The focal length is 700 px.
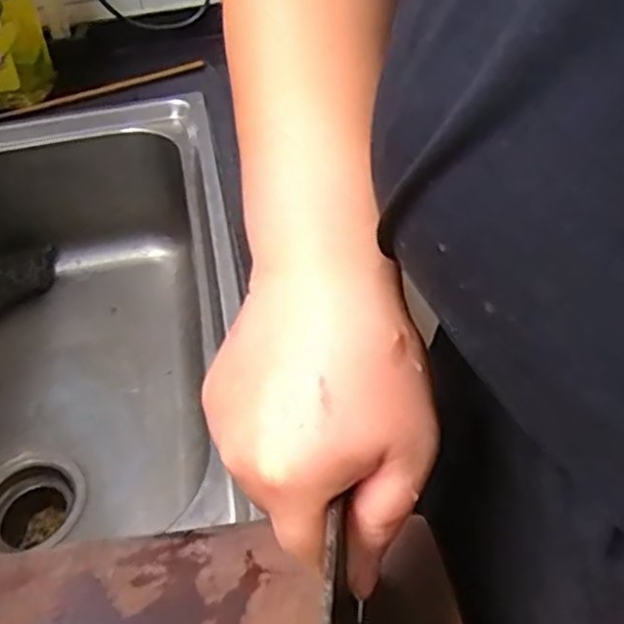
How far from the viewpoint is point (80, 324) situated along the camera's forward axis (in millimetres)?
774

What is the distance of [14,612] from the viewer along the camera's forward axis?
0.32 metres

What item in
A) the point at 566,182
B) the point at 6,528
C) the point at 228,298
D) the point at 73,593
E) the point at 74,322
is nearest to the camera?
the point at 566,182

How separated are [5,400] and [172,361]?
0.17 meters

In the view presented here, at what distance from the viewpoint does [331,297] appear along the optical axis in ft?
0.79

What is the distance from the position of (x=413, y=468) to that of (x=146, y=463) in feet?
1.49

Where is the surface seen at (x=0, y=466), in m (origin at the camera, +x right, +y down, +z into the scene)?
(-0.290, 0.143, 0.645)

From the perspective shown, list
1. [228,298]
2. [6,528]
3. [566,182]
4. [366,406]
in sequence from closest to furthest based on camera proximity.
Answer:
[566,182] < [366,406] < [228,298] < [6,528]

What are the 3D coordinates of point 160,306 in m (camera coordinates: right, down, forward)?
(-0.171, -0.006, 0.784)

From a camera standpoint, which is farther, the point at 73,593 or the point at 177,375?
the point at 177,375

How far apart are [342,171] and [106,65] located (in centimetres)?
68.2

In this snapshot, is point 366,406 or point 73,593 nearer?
point 366,406

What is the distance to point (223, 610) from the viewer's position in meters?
0.32

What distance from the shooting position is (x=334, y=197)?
25.7 centimetres

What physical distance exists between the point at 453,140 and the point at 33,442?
1.979 ft

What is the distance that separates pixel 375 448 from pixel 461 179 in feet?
0.30

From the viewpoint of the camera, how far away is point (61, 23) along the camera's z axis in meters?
0.87

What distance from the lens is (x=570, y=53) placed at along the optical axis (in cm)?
15.3

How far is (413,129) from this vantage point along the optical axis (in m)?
0.19

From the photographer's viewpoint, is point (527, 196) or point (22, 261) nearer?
point (527, 196)

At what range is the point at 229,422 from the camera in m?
0.24

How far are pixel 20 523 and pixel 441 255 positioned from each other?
606 millimetres

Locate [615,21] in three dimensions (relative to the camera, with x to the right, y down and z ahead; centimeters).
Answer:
(6.3, -6.1, 14.8)
